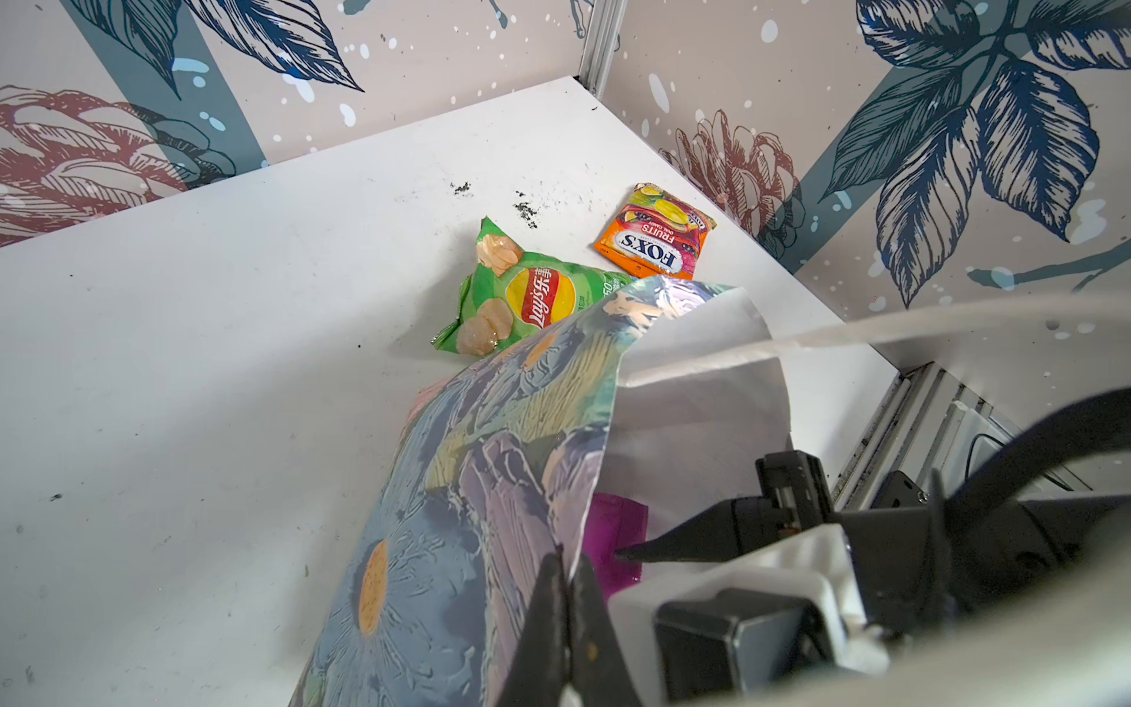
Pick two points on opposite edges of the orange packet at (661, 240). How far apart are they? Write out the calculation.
Actual span: about 12.4 cm
Edges: (617, 215), (697, 261)
Span in pixels = sqrt((697 - 617)^2 + (261 - 215)^2) = 92 px
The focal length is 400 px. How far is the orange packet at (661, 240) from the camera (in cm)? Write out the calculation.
Depth = focal length * actual span / span in pixels = 400 * 12.4 / 92 = 53.9 cm
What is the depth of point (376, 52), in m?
0.51
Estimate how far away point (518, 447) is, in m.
0.12
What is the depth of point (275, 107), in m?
0.47
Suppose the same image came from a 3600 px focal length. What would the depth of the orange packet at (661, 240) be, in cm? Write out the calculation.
Depth = focal length * actual span / span in pixels = 3600 * 12.4 / 92 = 485.2 cm
